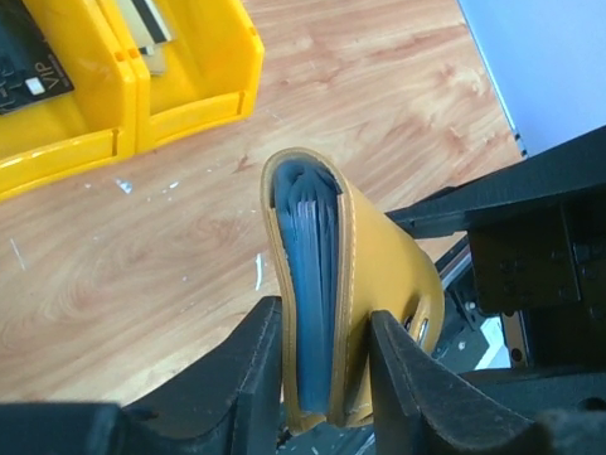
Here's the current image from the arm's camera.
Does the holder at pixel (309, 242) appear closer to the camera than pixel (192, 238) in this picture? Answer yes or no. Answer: yes
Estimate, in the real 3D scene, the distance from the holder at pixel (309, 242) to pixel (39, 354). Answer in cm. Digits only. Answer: 30.9
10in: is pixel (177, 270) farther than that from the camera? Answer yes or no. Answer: yes
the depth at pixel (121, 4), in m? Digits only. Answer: 0.450
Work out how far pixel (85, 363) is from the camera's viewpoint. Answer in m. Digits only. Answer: 0.389
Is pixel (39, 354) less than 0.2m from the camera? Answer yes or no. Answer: no
